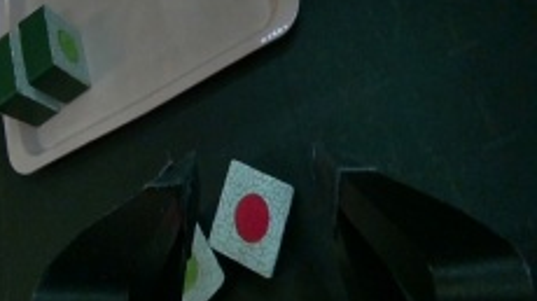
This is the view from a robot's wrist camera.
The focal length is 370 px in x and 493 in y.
Give me the width of the green cube at [52, 50], please. Approx. 0.036 meters
If I'm looking through this camera, how far away is the green cube at [52, 50]? Approx. 0.233 meters
